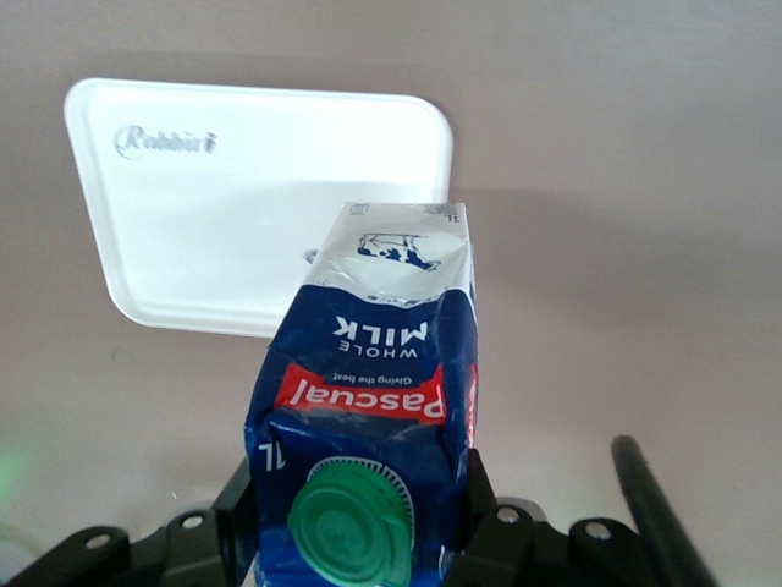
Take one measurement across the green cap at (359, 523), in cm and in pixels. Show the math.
Real size: about 3.2 cm
Opposite edges: (288, 523), (411, 523)
Size in the image = 411 - 288 = 123 px
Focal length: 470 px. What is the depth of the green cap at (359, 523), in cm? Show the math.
Distance from the camera = focal length * real size / size in the image = 470 * 3.2 / 123 = 12.2 cm
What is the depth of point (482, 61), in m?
0.341
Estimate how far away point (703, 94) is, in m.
0.339
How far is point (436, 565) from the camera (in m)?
0.125
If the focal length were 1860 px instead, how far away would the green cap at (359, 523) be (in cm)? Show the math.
Distance from the camera = focal length * real size / size in the image = 1860 * 3.2 / 123 = 48.4 cm
